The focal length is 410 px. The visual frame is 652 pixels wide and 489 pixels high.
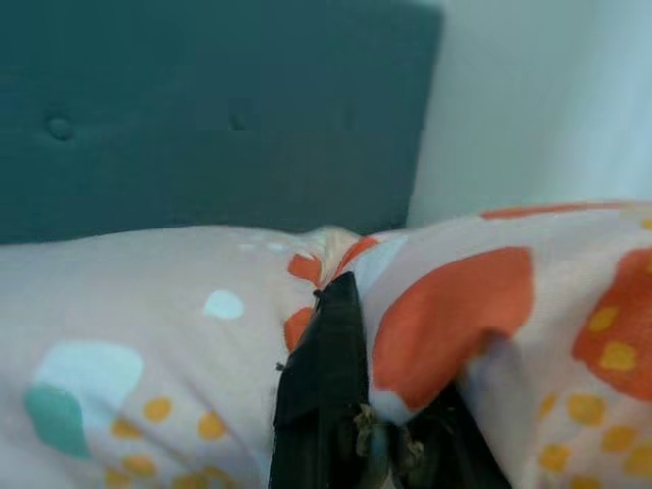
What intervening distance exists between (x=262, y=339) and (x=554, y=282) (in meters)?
0.060

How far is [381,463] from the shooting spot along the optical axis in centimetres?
6.0

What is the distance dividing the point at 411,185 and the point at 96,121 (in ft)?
1.968

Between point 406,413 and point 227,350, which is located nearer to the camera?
point 406,413

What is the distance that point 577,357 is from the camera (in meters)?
0.061

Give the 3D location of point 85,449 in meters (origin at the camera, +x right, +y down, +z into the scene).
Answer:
(-0.050, 0.044, 0.087)

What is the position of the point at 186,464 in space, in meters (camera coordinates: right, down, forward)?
(-0.028, 0.046, 0.084)

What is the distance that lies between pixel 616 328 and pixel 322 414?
0.045 m

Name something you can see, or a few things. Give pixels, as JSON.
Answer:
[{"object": "pillow", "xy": [153, 325]}]

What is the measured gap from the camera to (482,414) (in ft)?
0.205

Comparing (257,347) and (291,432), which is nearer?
(291,432)

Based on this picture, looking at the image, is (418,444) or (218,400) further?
(218,400)

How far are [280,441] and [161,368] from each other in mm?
39

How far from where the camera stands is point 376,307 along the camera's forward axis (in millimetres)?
78

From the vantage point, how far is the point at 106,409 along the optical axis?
0.087 m

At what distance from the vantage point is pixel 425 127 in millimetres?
861

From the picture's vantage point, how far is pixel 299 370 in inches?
2.76

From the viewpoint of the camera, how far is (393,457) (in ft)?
0.199
